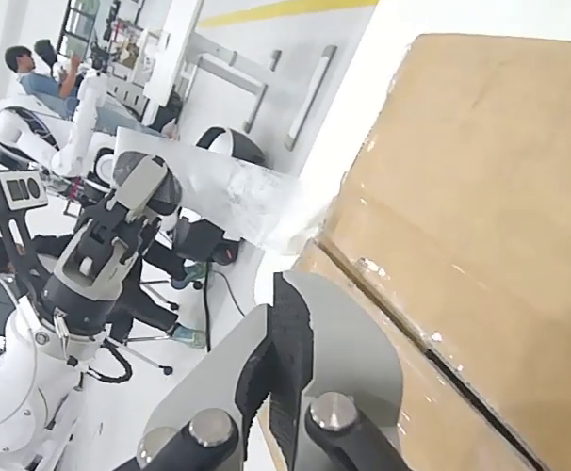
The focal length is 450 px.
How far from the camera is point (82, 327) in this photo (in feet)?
1.182

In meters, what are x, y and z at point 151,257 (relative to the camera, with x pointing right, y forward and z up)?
(-0.729, 2.410, -0.120)

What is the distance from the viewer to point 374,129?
248 millimetres

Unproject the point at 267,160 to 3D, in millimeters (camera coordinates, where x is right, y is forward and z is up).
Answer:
(-107, 2392, 376)

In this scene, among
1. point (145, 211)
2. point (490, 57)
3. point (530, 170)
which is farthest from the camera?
point (145, 211)

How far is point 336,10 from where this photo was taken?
87.40 inches

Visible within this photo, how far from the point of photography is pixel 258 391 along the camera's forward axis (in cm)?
10.4

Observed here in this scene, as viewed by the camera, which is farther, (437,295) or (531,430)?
(437,295)

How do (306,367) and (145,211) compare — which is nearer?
(306,367)

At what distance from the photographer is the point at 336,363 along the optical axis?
95 millimetres

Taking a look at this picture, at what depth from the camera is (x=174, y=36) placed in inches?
82.66

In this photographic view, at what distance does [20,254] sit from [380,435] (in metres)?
0.379

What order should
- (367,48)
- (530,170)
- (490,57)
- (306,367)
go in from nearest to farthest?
(306,367) < (530,170) < (490,57) < (367,48)

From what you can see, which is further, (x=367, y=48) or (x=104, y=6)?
(x=104, y=6)

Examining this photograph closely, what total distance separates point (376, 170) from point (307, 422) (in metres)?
0.170

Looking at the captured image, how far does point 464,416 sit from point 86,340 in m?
0.324

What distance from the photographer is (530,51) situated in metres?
0.179

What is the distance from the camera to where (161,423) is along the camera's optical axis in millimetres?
84

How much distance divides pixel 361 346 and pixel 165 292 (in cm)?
291.8

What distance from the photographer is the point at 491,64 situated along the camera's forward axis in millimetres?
194

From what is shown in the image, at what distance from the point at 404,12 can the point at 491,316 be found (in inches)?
20.92

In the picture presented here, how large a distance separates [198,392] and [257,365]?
16 mm

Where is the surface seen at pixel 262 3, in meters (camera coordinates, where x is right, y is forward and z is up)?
(-0.166, 3.219, 1.536)
